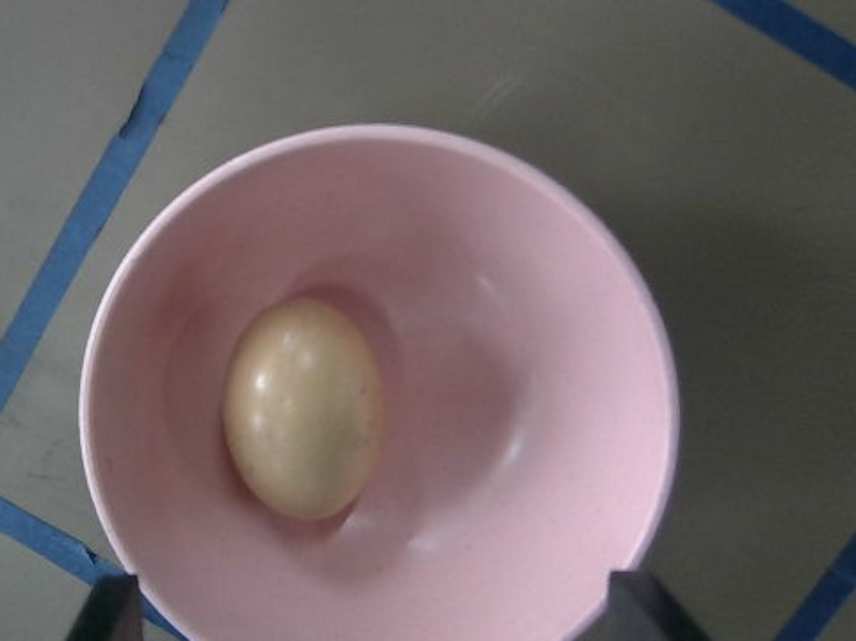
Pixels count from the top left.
Select the object that is smaller in real life: the egg or the pink bowl at (508, 317). Answer: the egg
Toward the pink bowl at (508, 317): must the egg shift left or right in the frame? Answer: right
